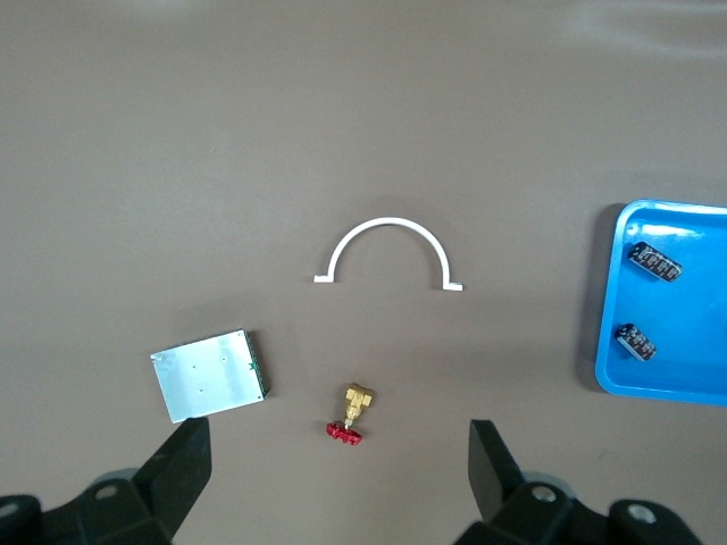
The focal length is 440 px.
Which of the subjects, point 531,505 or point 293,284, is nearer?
point 531,505

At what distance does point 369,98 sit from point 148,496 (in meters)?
0.569

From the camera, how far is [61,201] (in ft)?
1.981

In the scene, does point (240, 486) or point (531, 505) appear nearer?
point (531, 505)

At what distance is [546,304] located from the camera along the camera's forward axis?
0.612 m

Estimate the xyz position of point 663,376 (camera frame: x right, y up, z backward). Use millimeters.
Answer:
(417, -139, -612)

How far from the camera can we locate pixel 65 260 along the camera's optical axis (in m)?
0.610

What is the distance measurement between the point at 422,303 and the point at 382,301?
5.5 cm

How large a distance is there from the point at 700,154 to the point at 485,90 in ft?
1.009

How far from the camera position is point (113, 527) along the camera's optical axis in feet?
0.289

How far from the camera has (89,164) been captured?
600mm

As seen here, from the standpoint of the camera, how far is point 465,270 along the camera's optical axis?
0.609 m

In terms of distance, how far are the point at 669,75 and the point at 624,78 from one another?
6.1cm

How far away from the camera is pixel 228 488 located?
0.633 meters

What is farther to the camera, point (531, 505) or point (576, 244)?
point (576, 244)

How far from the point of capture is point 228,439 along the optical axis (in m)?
0.628

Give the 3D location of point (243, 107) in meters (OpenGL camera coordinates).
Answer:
(-0.167, 0.231, -0.594)

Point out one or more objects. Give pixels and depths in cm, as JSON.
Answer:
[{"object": "capacitors", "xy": [636, 343], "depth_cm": 58.3}]
